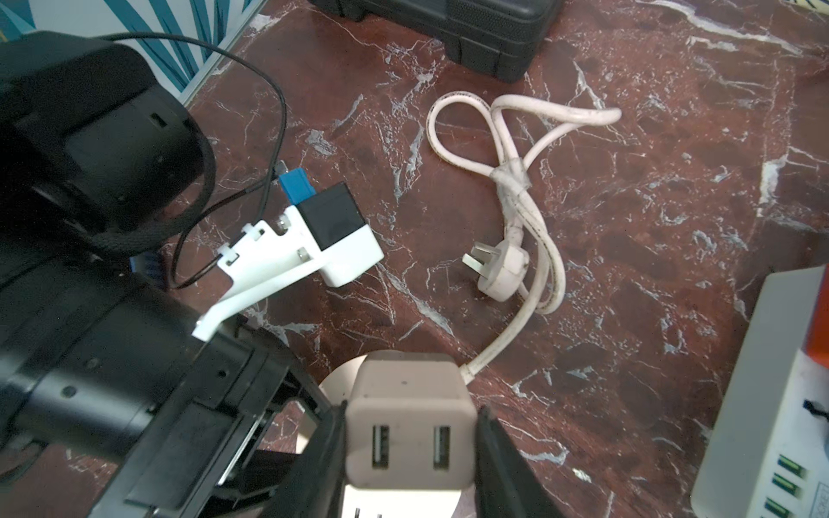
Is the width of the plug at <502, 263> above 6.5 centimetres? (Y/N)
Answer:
N
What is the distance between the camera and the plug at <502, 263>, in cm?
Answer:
17.9 centimetres from the camera.
